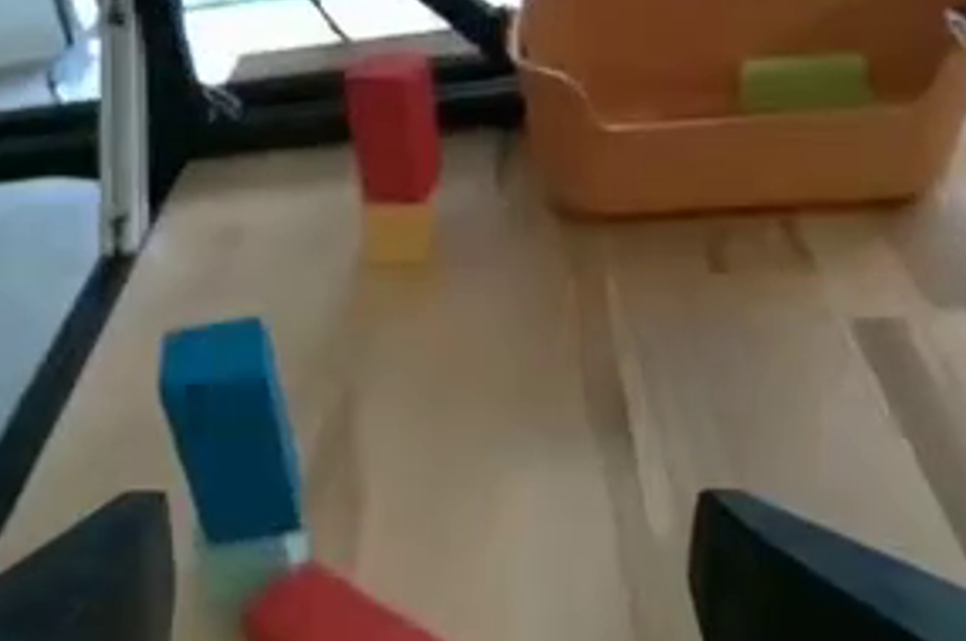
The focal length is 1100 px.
In a depth map where nearer surfaces are rendered brighter, which of the yellow-orange block seen at (400, 224) or the blue block seen at (227, 413) would appear brighter?
(A) the yellow-orange block (B) the blue block
Answer:
B
Suppose the robot picks up the blue block seen at (227, 413), then the yellow-orange block seen at (400, 224). Which way does its hand move between the picks, right or left?
(A) left (B) right
Answer:
B
If you cut out the blue block seen at (227, 413) and the yellow-orange block seen at (400, 224) and pasted them in a row reversing their left-to-right order, which would be leftmost, the yellow-orange block seen at (400, 224) or the blue block seen at (227, 413)?
(A) the yellow-orange block (B) the blue block
Answer:
A
Suppose both were swapped for identical balls at the same spots. Which ball would appear larger, the blue block seen at (227, 413) or the yellow-orange block seen at (400, 224)?
(A) the yellow-orange block (B) the blue block
Answer:
B
